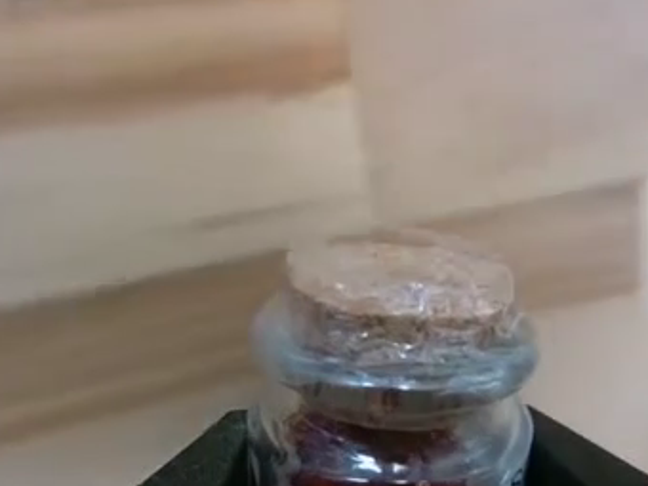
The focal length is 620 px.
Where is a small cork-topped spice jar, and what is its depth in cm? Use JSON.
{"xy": [389, 454], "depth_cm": 7.6}
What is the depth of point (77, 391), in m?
0.106
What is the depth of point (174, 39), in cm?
9.2
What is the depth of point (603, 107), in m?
0.107
